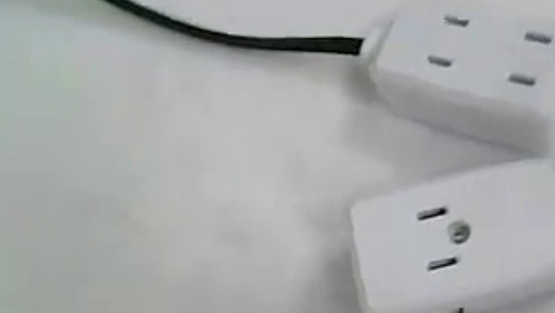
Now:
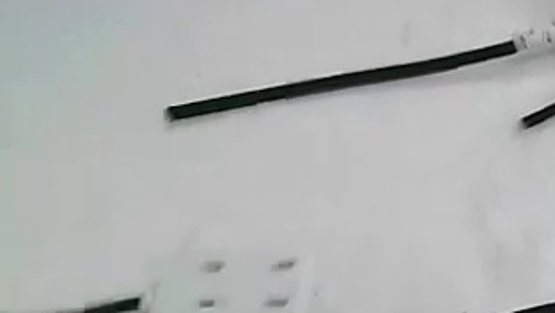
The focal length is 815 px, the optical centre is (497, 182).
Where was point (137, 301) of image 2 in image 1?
[360, 42]
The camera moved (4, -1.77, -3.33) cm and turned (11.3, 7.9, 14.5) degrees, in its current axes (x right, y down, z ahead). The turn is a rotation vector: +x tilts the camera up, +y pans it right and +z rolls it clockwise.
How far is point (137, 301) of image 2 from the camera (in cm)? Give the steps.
Same point in image 1: (360, 42)
Lens distortion: small
With the camera's turn undone = (360, 42) rotated by (-11.3, -7.9, -14.5) degrees = (232, 255)
Disparity in x = 232 − 137 = 95 px
Pixels from centre = 232 − 497 = -265 px
Depth = (focal length × move right − pixels from centre × move ahead) / disparity = (815 × 4 − (-265) × (-3.33)) / 95 = (3260 − 882.45) / 95 = 2377.55 / 95 = 25.0 cm
